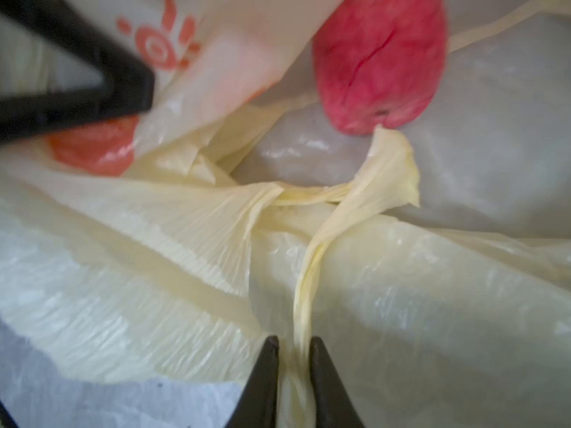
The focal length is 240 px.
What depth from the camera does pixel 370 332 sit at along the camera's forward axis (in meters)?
0.125

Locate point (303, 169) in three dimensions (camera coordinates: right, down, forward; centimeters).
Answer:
(1.2, -2.6, 15.2)

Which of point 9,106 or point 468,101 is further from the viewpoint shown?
point 468,101

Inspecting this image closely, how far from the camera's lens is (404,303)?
0.123 meters

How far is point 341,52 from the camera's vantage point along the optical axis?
112mm

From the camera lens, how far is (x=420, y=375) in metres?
0.119

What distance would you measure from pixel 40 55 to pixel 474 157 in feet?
0.629

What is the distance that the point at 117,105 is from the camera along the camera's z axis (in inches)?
3.26

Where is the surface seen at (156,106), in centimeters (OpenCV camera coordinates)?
(-4.8, -3.7, 9.0)

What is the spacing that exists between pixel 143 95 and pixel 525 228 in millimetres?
187

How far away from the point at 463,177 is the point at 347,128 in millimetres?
72

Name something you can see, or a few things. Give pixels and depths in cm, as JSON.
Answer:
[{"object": "apple", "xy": [380, 63], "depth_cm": 10.9}]

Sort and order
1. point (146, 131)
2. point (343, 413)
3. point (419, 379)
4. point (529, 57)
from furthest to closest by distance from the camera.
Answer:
point (529, 57)
point (419, 379)
point (146, 131)
point (343, 413)

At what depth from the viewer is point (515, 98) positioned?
14.1cm

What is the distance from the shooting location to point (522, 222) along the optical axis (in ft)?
0.412

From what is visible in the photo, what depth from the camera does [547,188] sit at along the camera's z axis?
0.127 m

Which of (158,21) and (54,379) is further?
(54,379)
